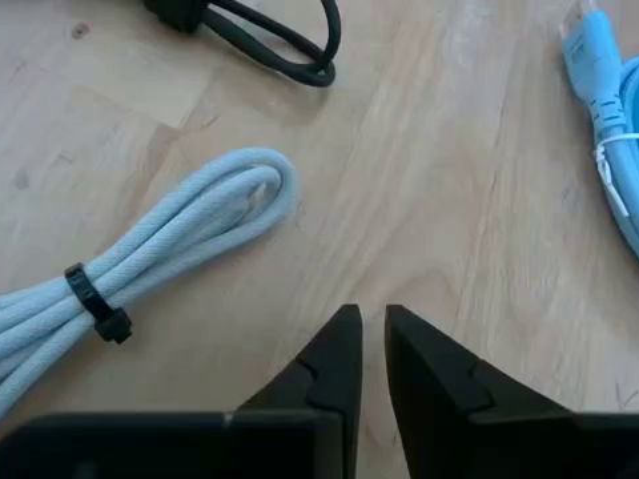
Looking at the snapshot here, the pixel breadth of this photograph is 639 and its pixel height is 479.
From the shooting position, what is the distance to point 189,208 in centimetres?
9.8

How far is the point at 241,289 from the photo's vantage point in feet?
0.36

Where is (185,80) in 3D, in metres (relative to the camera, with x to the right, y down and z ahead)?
(-0.038, -0.045, 0.123)

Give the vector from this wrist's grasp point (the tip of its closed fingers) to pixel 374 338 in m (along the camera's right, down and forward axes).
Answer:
(0.002, 0.006, 0.005)

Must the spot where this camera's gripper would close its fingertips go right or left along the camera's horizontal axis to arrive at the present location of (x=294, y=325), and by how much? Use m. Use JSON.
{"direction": "left", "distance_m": 0.019}

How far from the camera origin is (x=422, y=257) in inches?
4.93

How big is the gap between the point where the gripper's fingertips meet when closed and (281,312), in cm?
2.3

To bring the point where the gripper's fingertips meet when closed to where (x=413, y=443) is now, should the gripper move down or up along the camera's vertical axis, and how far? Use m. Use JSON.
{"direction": "down", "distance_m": 0.019}

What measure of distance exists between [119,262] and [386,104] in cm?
9.3

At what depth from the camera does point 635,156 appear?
13.9 cm

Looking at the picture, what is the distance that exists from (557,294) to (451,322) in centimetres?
4.0

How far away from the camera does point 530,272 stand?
0.438 feet

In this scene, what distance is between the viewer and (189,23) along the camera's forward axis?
0.12 metres

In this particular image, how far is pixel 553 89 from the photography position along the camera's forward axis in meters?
0.16

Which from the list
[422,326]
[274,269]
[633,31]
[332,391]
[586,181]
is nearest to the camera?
[332,391]

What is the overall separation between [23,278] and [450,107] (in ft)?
0.44

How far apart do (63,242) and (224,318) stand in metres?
0.04

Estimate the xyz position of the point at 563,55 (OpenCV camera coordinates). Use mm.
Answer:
(93, -70, 161)

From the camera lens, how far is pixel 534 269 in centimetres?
13.4

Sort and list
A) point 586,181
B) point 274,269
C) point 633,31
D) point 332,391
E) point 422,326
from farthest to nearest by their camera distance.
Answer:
point 633,31 → point 586,181 → point 274,269 → point 422,326 → point 332,391

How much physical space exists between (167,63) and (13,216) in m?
0.06

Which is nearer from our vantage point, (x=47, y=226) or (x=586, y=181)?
(x=47, y=226)

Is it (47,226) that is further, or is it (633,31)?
(633,31)

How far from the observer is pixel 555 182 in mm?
148

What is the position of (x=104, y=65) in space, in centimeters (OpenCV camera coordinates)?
(-5.8, -4.7, 11.8)

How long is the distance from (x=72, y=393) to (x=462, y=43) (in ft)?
0.53
